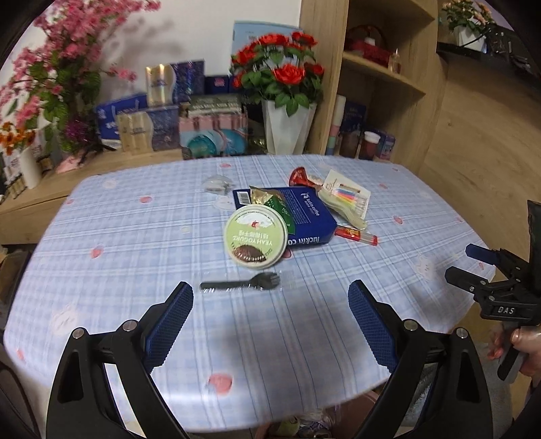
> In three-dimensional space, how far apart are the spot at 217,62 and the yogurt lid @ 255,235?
79.7cm
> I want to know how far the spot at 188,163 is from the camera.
52.1cm
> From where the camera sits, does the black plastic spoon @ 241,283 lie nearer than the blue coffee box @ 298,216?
yes
